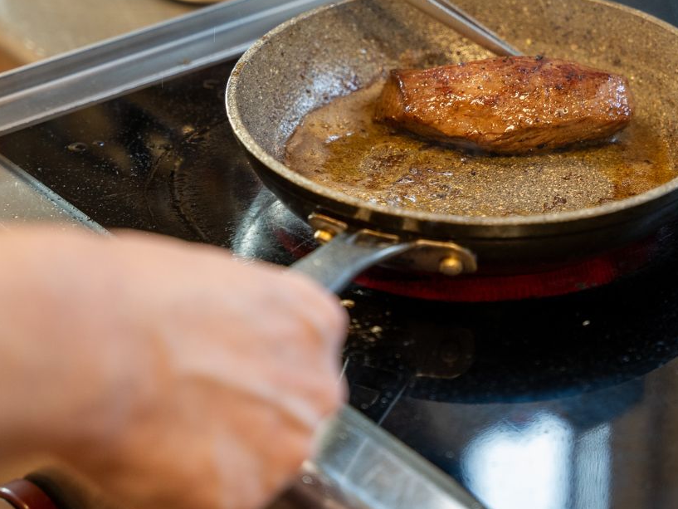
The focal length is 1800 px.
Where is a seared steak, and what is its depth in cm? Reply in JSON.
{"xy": [505, 103], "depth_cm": 88.8}
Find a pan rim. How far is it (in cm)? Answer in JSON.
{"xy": [495, 222], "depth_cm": 75.8}
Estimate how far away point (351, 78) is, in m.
0.951
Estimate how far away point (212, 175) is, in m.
0.907
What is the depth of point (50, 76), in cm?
97.7
